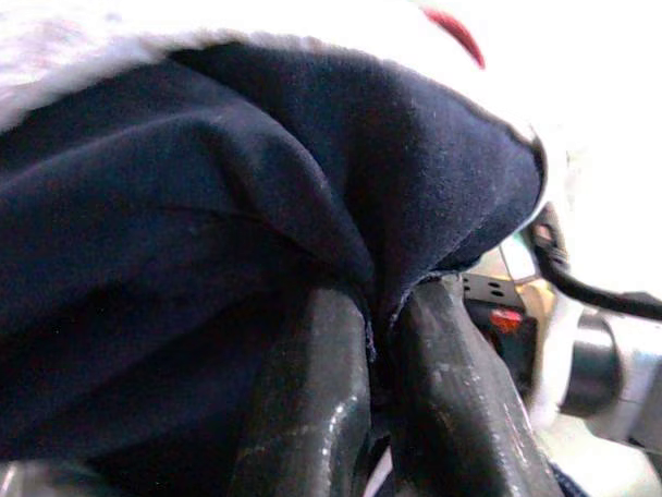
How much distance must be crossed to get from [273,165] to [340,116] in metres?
0.015

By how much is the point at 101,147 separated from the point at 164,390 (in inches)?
2.13

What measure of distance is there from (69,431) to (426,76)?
0.103 meters

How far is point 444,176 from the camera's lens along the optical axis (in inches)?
2.87

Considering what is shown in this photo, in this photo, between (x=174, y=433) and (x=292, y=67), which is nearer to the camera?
(x=292, y=67)

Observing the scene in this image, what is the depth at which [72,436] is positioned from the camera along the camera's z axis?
9.6 centimetres

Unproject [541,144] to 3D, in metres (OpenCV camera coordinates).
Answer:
(0.045, -0.022, 0.094)

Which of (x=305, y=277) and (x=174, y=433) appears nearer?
(x=305, y=277)

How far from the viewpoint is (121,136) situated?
2.85 inches

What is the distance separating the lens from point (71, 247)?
0.078m

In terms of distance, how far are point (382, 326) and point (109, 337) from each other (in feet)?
0.186

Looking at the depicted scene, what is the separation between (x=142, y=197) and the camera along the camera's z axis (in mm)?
76

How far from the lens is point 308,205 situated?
0.073 meters

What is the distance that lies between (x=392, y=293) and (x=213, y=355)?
0.047 meters

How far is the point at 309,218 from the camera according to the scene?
7.4 cm

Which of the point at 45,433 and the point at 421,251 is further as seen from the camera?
the point at 45,433

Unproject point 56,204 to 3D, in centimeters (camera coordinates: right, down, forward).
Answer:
(-4.6, -0.7, 7.3)

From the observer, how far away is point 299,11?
80 mm

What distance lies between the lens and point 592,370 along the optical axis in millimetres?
181

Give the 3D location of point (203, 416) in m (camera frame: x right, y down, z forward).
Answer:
(-0.029, 0.038, 0.100)

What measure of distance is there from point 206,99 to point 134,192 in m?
0.020
